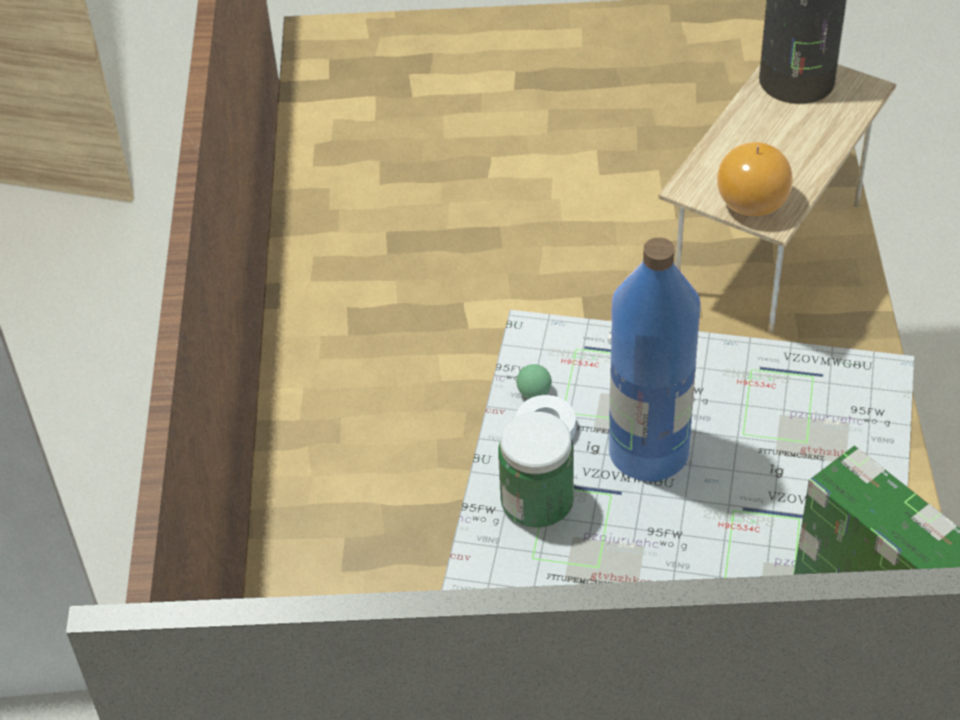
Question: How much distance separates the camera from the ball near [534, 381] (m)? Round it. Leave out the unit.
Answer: 2.0

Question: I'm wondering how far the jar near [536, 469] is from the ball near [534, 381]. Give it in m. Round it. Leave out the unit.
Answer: 0.2

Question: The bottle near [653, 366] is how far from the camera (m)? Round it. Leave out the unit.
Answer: 1.8

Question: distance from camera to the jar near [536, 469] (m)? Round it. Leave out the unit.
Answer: 1.9

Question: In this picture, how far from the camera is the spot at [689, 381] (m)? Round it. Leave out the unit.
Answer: 1.9

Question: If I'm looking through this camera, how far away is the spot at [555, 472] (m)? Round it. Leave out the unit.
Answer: 1.9

